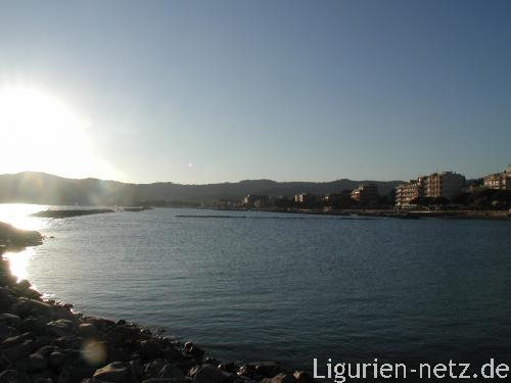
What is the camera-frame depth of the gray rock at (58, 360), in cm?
812.5
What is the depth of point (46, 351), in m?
8.44
